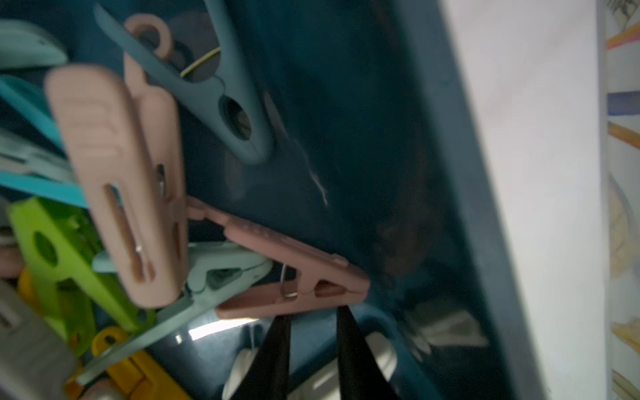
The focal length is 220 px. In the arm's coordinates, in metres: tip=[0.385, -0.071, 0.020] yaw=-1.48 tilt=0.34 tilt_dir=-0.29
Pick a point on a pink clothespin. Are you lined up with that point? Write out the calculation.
Pink clothespin: pixel (256, 242)
Where the gripper would land: (313, 315)
Error right in the picture ≈ -0.022 m
Error up in the picture ≈ 0.037 m
Picture right, in the arm's axes = (cos(yaw), sin(yaw)) = (cos(-1.48), sin(-1.48)) = (0.091, -0.996)
Picture up, in the arm's axes = (-sin(yaw), cos(yaw)) = (0.996, 0.091)
Move = error right · picture right + error up · picture up = -0.022 · (0.091, -0.996) + 0.037 · (0.996, 0.091) = (0.035, 0.025) m
New position = tip + move = (0.385, -0.071) + (0.035, 0.025) = (0.420, -0.046) m
Length of the move = √(0.035² + 0.025²) = 0.043 m
Lined up (within 0.02 m)? 0.043 ≥ 0.02, so no
